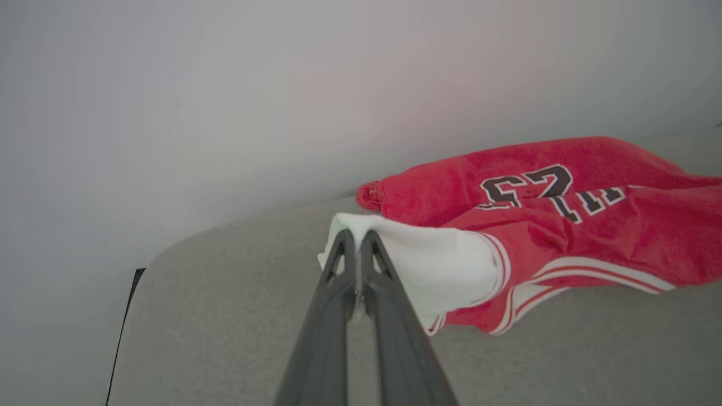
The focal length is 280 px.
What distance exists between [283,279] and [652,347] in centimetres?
34.0

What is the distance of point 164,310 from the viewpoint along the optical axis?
1.026ft

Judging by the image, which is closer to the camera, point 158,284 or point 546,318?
point 546,318

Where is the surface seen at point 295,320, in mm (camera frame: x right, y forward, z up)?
(-65, 278, -127)

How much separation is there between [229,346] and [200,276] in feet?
0.32

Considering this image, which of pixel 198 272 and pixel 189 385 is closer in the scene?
pixel 189 385

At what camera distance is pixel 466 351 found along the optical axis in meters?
0.24

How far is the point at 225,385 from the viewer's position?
0.26 metres

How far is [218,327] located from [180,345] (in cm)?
4.5

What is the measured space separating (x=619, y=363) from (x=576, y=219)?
4.75 inches

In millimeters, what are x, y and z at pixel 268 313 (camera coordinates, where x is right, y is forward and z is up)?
(-95, 287, -125)

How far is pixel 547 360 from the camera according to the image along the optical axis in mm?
222

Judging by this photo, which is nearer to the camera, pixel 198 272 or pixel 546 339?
pixel 546 339

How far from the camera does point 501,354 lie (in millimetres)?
230

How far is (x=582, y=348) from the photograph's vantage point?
0.727 feet

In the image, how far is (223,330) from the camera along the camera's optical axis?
0.29 metres

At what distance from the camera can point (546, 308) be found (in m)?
0.24

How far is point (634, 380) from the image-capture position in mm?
202

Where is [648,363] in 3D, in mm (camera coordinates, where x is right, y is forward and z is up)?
(232, 205, -136)

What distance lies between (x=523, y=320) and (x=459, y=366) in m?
0.07

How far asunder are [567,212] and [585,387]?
0.14 metres
